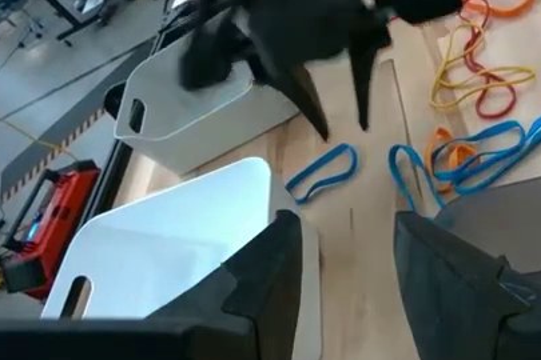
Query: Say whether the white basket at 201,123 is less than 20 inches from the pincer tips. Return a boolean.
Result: true
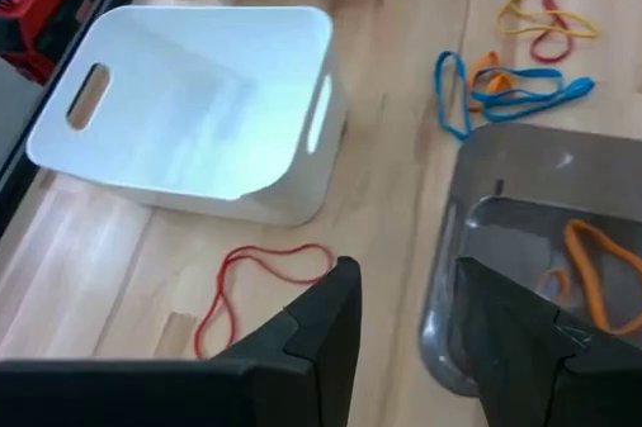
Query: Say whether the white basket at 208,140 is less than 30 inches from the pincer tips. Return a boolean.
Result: true
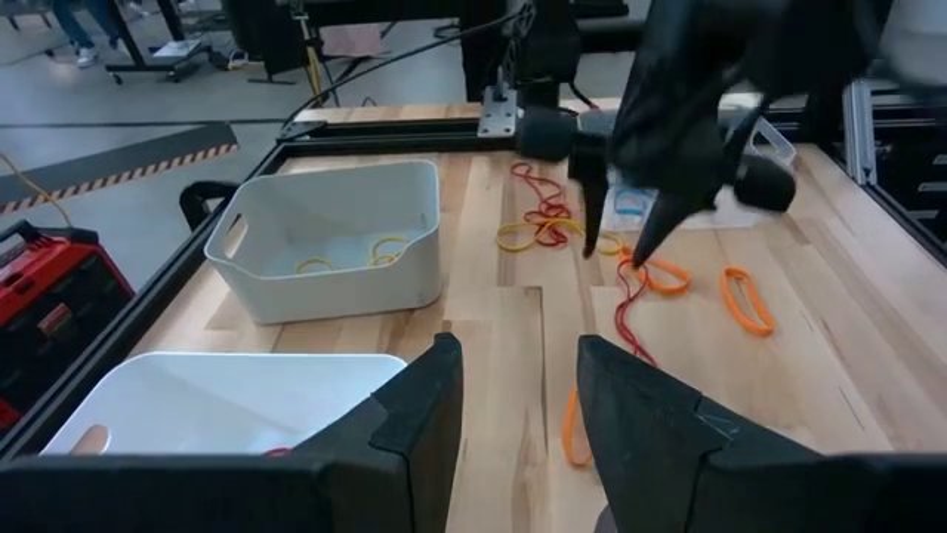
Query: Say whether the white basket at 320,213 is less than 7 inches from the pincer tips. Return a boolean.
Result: false
